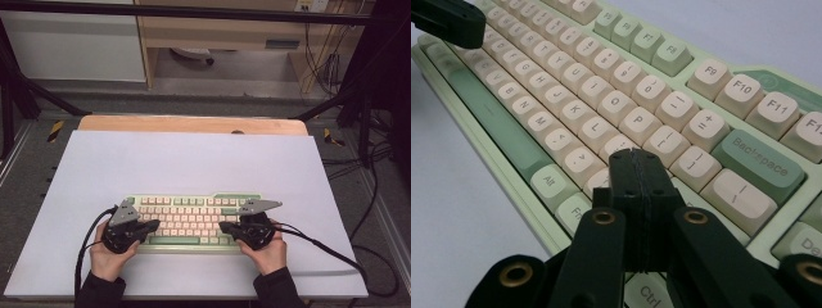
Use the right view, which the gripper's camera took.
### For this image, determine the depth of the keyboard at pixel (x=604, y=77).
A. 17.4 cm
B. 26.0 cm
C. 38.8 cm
A

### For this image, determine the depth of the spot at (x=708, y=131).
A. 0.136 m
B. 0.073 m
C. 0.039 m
A

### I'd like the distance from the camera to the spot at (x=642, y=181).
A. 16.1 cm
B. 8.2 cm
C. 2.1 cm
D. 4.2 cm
B

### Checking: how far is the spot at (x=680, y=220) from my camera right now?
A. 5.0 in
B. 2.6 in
B

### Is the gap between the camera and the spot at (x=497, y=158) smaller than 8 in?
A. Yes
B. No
A

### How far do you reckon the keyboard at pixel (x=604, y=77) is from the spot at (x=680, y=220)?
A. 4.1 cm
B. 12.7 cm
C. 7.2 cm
B

